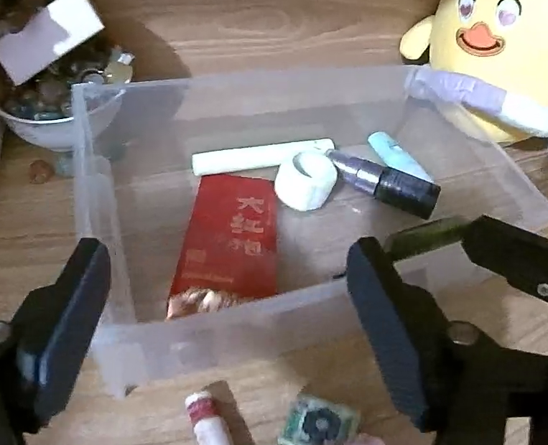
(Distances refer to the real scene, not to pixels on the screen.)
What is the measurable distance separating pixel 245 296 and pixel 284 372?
0.165ft

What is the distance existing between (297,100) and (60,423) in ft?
0.82

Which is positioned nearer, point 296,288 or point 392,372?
point 392,372

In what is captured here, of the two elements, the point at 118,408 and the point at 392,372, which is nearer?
the point at 392,372

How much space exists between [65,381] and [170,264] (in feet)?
0.59

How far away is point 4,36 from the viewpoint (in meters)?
0.22

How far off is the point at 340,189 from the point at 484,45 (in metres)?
0.17

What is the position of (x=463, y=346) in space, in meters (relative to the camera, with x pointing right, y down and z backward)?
(0.037, 0.026, -0.079)

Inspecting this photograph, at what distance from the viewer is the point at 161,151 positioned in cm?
29.1

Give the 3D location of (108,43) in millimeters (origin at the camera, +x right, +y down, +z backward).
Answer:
(-126, -134, -298)

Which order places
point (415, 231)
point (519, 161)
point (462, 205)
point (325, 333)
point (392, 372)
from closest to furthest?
point (392, 372)
point (325, 333)
point (415, 231)
point (462, 205)
point (519, 161)

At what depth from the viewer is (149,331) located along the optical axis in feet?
0.51

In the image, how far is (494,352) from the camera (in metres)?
0.08

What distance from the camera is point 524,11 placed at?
0.942 ft

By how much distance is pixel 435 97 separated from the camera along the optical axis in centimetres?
31.1

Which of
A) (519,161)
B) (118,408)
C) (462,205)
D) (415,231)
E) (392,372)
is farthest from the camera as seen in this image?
(519,161)

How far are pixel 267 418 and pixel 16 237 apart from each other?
0.19m

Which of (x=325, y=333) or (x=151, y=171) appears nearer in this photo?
(x=325, y=333)

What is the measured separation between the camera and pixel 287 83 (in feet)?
0.93

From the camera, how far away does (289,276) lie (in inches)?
10.55

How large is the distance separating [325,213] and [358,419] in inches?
5.77

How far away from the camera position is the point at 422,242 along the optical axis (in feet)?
0.83

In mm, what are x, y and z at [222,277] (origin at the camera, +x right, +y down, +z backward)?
(-26, 29, -226)
